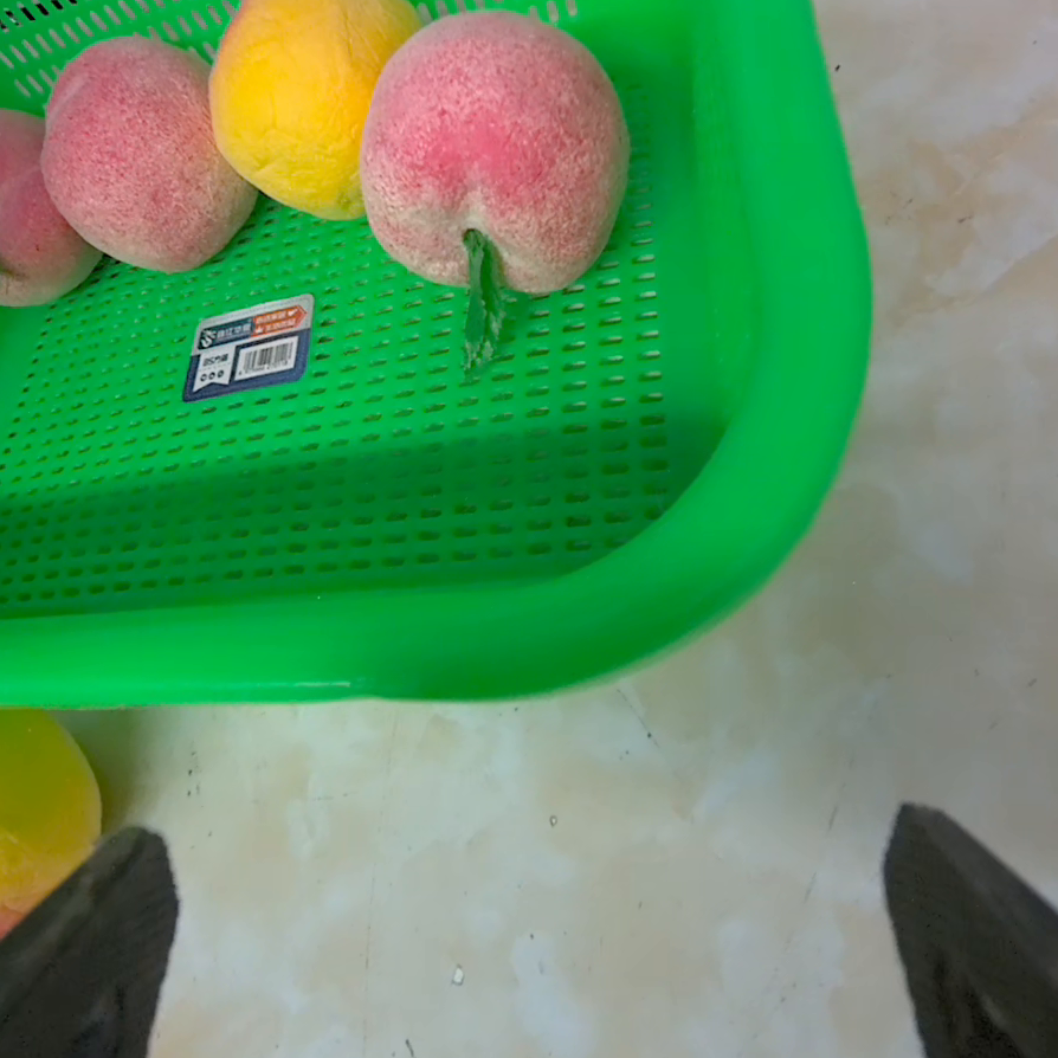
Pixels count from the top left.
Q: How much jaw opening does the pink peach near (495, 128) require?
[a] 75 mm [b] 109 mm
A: [a]
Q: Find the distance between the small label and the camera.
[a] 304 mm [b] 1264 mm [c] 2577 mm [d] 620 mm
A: [a]
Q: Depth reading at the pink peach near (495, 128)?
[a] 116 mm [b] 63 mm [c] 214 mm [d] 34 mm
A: [c]
